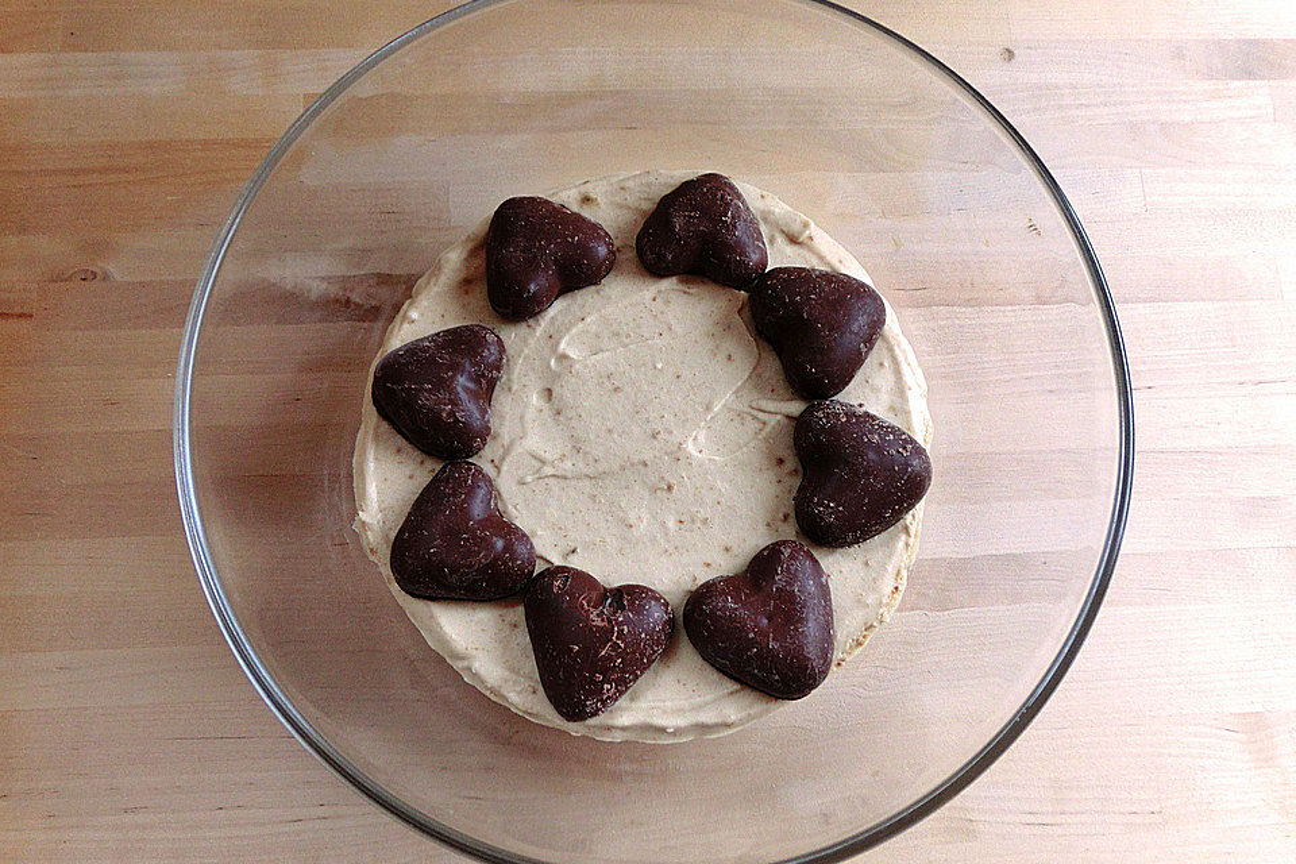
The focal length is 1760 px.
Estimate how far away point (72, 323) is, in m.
0.631
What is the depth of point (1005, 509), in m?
0.621
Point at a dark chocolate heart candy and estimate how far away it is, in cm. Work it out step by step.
Position in the image: (593, 637)
Opposite edges: (550, 701), (629, 585)
Size in pixels = √((629 - 550)² + (701 - 585)²) = 140 px
True size ≈ 4.4 cm
Depth = focal length · true size / size in pixels = 1760 · 4.4 / 140 = 55.3 cm
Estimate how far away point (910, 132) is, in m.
0.637
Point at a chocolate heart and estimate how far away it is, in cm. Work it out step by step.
Position in the image: (767, 623)
Opposite edges: (685, 604), (833, 637)
Size in pixels = √((833 - 685)² + (637 - 604)²) = 152 px
True size ≈ 4.8 cm
Depth = focal length · true size / size in pixels = 1760 · 4.8 / 152 = 55.6 cm
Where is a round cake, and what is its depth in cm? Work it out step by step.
Position in the image: (641, 455)
Opposite edges: (516, 710), (771, 196)
Size in pixels = √((771 - 516)² + (710 - 196)²) = 574 px
True size ≈ 19.2 cm
Depth = focal length · true size / size in pixels = 1760 · 19.2 / 574 = 58.9 cm
